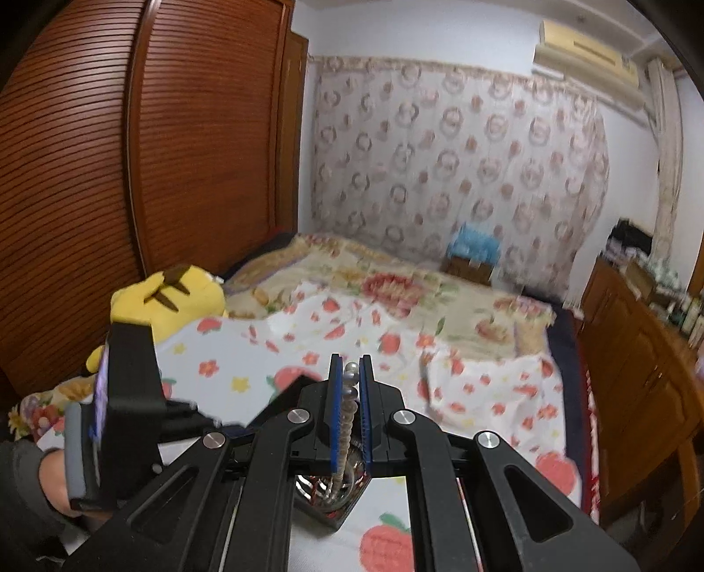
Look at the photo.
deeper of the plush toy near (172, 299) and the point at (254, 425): plush toy near (172, 299)
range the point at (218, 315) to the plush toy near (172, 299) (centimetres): 14.9
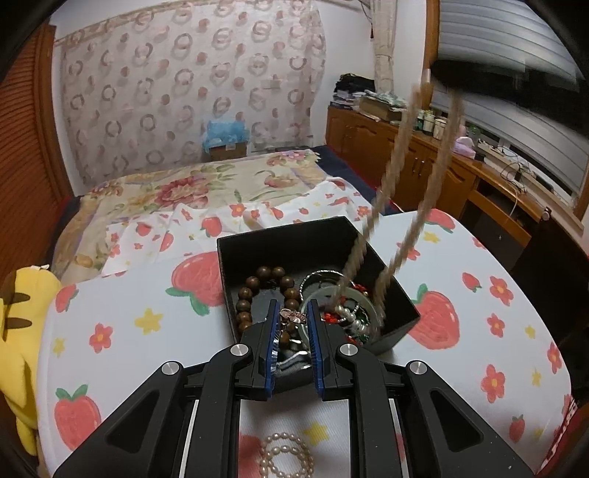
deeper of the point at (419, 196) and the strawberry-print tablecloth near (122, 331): point at (419, 196)
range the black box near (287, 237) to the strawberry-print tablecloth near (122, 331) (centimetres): 19.8
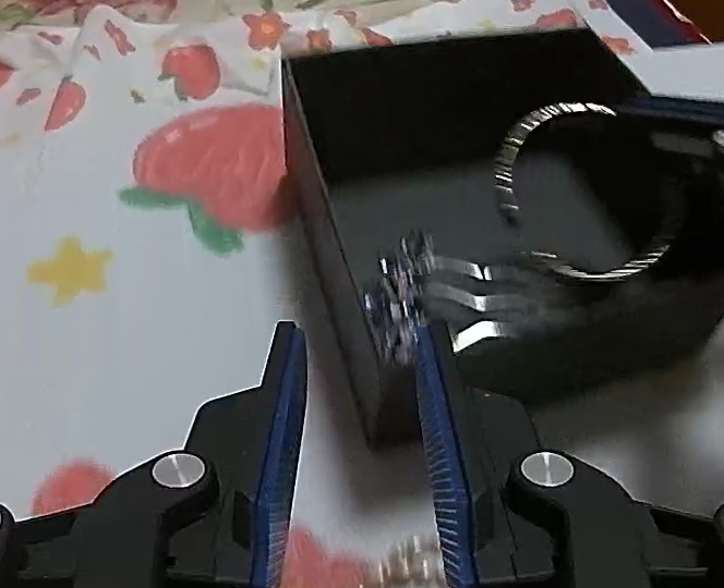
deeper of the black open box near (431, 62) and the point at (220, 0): point at (220, 0)
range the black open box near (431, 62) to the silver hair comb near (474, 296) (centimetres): 9.2
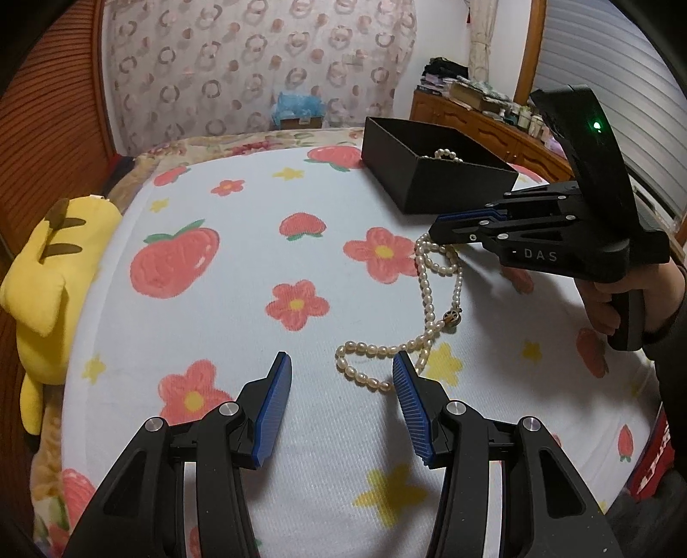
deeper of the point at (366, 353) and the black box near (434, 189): black box near (434, 189)
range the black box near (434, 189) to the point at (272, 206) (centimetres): 14.1
